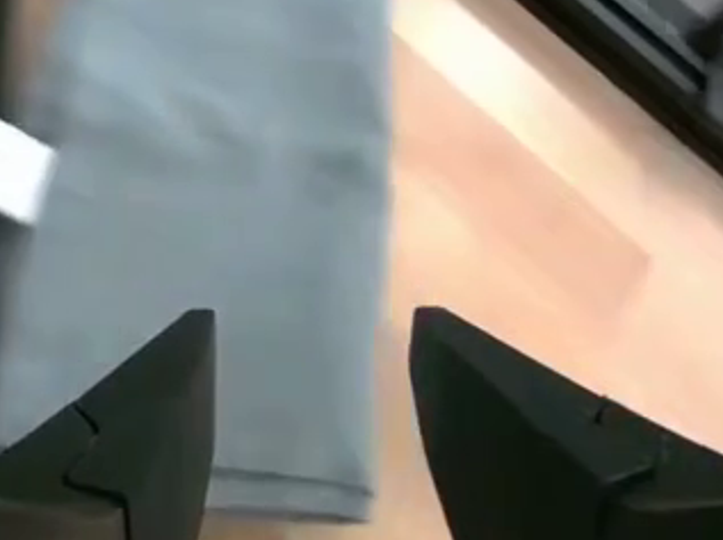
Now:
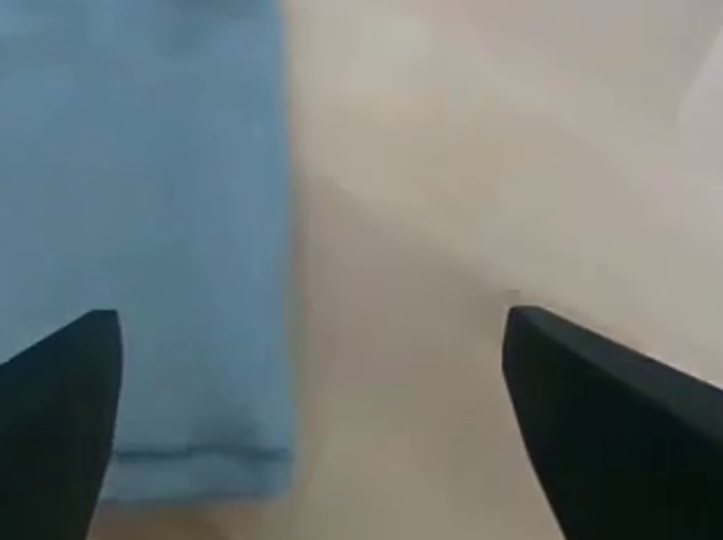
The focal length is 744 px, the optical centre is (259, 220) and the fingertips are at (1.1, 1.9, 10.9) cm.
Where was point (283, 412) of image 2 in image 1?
[373, 463]
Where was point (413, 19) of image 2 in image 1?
[471, 230]
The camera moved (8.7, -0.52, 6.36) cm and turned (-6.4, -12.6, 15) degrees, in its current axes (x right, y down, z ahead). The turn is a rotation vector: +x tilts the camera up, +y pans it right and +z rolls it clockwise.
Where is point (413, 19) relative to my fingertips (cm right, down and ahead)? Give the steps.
In image 1: (471, 230)
Lens distortion: small
Corrected for the turn = (471, 230) rotated by (6.4, 12.6, -15) degrees = (647, 60)
Parallax in x = 647 − 413 = 234 px
Pixels from centre = 647 − 259 = 388 px
Depth = (focal length × move right − pixels from centre × move ahead) ÷ parallax = (744 × 8.7 − 388 × 6.36) ÷ 234 = (6472.8 − 2467.68) ÷ 234 = 4005.12 ÷ 234 = 17.1 cm
Right of the camera = (x − centre x) × depth ÷ focal length = (413 − 259) × 17.1 ÷ 744 = 3.5 cm
Down from the camera = (y − centre y) × depth ÷ focal length = (19 − 220) × 17.1 ÷ 744 = -4.6 cm
From the fingertips = (right, down, depth) − fingertips = (3.5, -4.6, 17.1) − (1.1, 1.9, 10.9) = (2.4, -6.5, 6.2) cm
Between the fingers? no
